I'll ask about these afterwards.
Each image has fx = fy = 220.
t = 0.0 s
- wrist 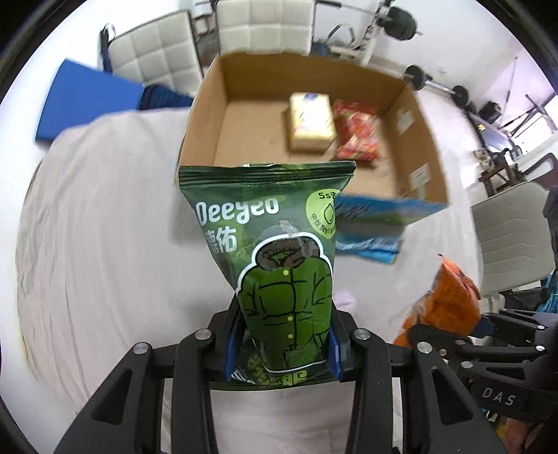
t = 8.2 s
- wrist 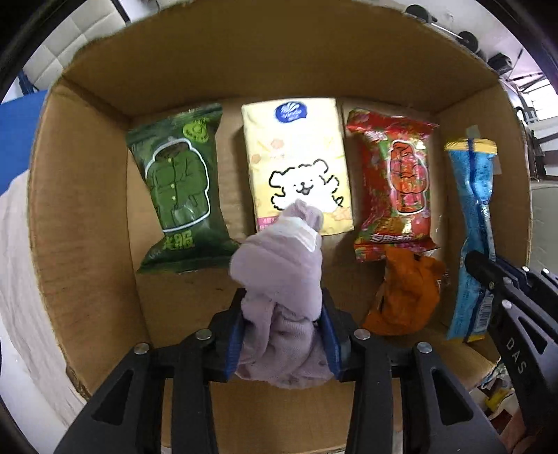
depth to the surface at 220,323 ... 8.3cm
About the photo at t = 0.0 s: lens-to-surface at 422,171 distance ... 26.0cm
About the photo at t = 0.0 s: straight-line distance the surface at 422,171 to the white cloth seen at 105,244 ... 51.8cm
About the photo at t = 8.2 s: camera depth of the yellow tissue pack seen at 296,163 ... 12.0cm
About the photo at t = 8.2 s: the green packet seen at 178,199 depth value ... 11.6cm
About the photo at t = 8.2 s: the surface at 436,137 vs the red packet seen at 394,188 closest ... The red packet seen at 394,188
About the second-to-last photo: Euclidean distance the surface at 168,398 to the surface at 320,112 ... 50.3cm
